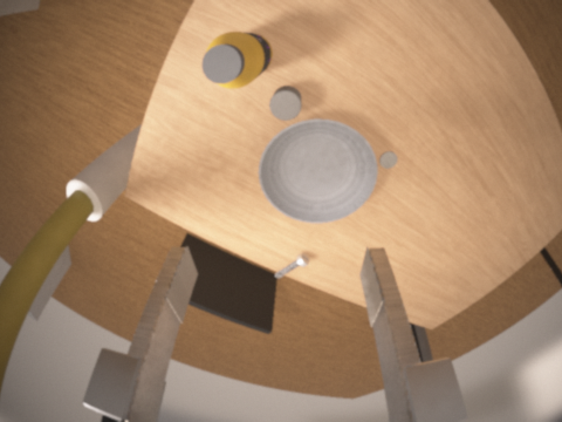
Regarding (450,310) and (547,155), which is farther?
(450,310)

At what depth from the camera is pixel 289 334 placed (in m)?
2.555

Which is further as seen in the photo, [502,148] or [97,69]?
[97,69]

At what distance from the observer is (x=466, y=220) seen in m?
0.364

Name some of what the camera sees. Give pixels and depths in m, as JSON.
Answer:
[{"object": "bowl", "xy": [317, 171], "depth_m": 0.332}, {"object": "coin", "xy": [388, 160], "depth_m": 0.314}, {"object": "bolt", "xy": [301, 260], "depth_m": 0.413}, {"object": "cylinder", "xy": [286, 103], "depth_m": 0.255}, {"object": "bottle", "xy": [233, 61], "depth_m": 0.164}]

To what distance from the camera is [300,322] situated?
237.6 cm

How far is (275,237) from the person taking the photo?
41.3 centimetres

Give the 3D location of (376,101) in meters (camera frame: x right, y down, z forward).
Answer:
(0.110, -0.128, 0.272)

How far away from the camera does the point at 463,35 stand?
0.202 meters

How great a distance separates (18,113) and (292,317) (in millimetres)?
2980

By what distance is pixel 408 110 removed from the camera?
27.3cm

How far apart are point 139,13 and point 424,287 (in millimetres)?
1561

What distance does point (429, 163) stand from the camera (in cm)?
31.2

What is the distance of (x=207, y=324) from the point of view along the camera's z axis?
2563mm

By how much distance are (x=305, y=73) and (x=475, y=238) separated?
1.350 ft

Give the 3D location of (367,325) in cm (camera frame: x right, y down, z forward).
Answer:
(85.9, 116.0, 236.8)

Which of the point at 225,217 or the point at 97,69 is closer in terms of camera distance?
the point at 225,217

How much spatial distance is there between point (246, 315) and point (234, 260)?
0.415 metres
